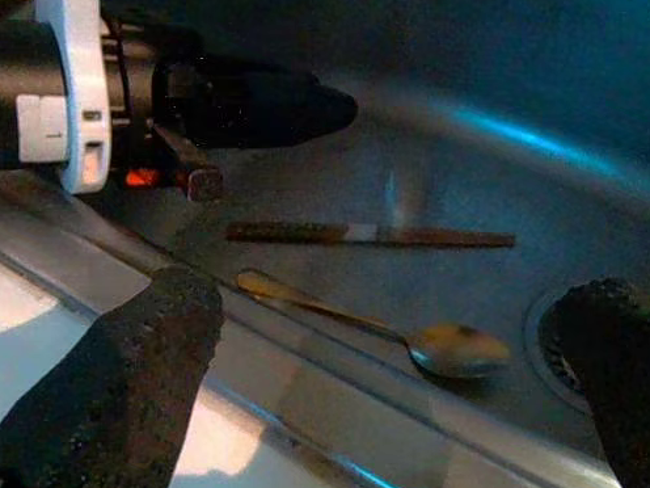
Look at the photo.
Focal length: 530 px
Looking at this photo, what's the depth of the spot at pixel (110,51)? Measure in cm. Round it. Don't use digits. Answer: eighteen centimetres
How far into the scene is the spot at pixel (36,247), counting from the camera? Measure in cm. Round it. Don't use digits. Answer: seventeen centimetres
Can you tell how much farther the camera is from the spot at pixel (123,256) than from the spot at pixel (376,398)? Measure in cm. Round it. Don't use digits. Answer: four centimetres
How far do you reckon the spot at pixel (110,51) is from the spot at pixel (548,365)? Measure in cm. Round it. Don't use digits. Answer: thirty-two centimetres
Where along the depth axis is the spot at pixel (471,336), counting from the camera? Measure in cm. Round it. Don't use digits. Answer: thirty-six centimetres
Please compute the straight-line distance between the spot at pixel (376,398) and the spot at pixel (471,336). Measure in cm. Round it. Don't use digits. Answer: twenty-four centimetres
From the camera's point of view, is the spot at pixel (648,483) more than 4.9 centimetres away? Answer: yep
